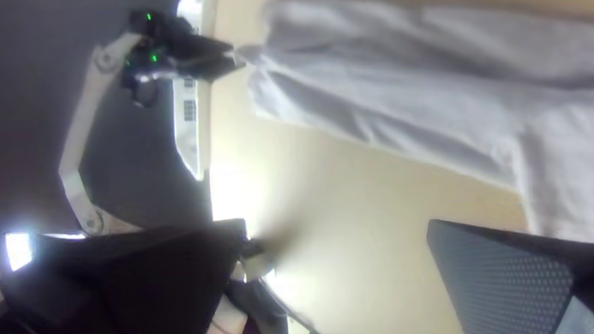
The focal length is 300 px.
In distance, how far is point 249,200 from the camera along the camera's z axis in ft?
1.991

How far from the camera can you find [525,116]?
18.6cm

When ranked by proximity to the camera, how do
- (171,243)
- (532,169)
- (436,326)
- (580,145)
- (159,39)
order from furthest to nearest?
(159,39) > (436,326) > (532,169) > (580,145) > (171,243)

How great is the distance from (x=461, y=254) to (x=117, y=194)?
5.479 ft

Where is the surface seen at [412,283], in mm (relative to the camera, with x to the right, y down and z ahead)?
(134, 143, 315)

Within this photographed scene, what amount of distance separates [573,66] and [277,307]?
2.118 feet

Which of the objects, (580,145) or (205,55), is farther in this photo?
(205,55)

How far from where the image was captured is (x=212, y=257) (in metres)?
0.088

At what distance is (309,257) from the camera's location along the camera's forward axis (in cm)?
47.5

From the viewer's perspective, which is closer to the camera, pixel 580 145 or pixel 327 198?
pixel 580 145

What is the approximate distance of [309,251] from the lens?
1.538ft

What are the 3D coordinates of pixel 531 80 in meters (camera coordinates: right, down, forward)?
(0.189, -0.070, 0.176)

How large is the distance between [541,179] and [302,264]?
15.75 inches

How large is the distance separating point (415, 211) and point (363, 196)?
0.074 m

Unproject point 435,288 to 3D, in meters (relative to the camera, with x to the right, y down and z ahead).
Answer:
(0.153, 0.142, 0.291)

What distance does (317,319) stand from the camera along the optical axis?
0.494 metres

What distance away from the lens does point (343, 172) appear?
376 millimetres

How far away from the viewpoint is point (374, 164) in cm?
33.2

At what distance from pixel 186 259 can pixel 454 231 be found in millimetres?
81

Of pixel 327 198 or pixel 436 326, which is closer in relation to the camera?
pixel 436 326

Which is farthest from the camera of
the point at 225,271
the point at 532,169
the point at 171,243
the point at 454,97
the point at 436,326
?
the point at 436,326

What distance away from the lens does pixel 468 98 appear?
0.736ft

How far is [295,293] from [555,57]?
54.7 cm
